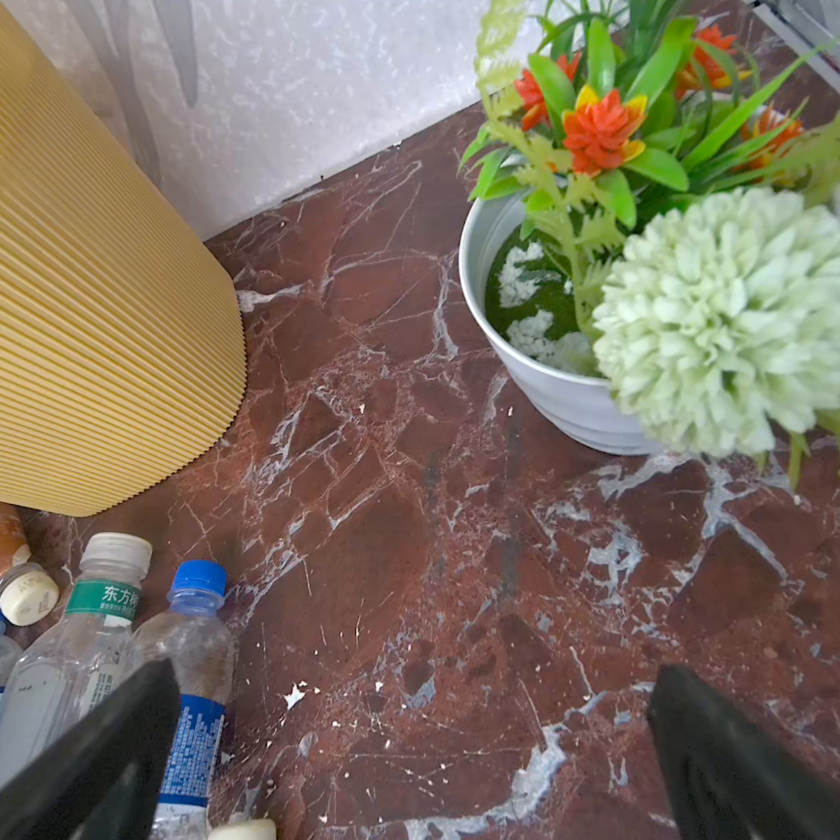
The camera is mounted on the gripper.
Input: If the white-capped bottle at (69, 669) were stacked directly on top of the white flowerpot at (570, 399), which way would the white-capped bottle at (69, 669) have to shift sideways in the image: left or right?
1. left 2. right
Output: 2
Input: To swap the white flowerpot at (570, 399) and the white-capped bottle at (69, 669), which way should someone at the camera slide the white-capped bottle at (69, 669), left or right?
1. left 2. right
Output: 2
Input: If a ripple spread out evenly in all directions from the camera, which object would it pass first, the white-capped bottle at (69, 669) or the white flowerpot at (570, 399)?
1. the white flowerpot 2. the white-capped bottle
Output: 1
